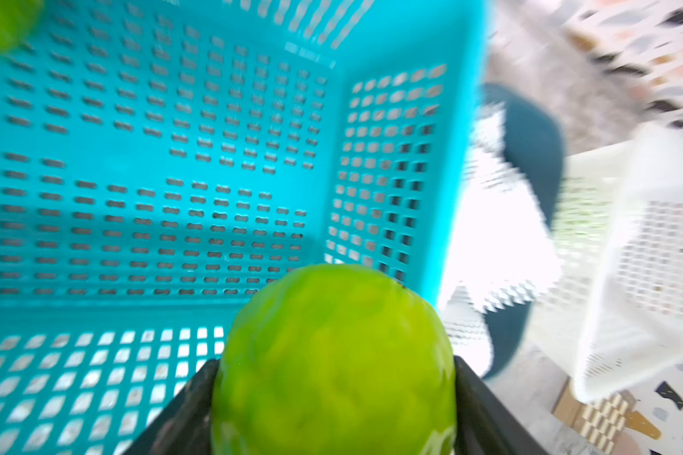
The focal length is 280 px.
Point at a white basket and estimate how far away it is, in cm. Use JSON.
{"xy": [648, 262], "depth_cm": 45.5}
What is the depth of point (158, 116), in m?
0.180
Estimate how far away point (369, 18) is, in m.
0.176
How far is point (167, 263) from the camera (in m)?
0.195
